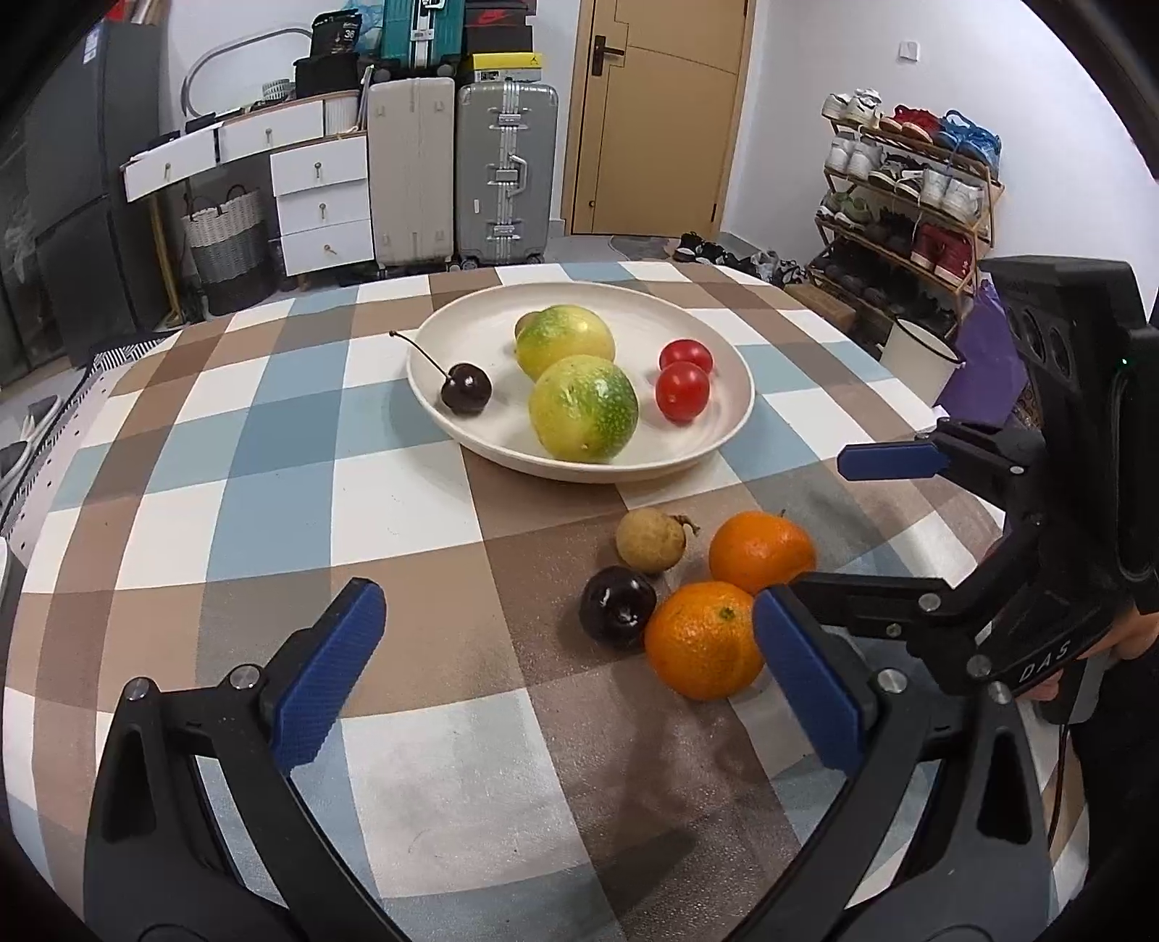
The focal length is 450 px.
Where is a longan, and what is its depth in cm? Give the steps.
Location: (650, 540)
Edges: (621, 520), (682, 556)
Apparent size = sqrt((682 - 621)**2 + (556 - 520)**2) = 71 px
Physical size ~ 3.1 cm
Distance from the camera = focal length * physical size / apparent size = 450 * 3.1 / 71 = 19.6 cm
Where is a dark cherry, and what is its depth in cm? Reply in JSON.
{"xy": [618, 607], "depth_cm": 15.9}
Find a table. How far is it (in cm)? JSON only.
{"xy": [218, 464], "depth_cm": 22.0}
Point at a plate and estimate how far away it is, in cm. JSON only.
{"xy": [464, 341], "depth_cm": 31.8}
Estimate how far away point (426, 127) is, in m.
1.333
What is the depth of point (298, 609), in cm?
16.5
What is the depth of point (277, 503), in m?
0.206
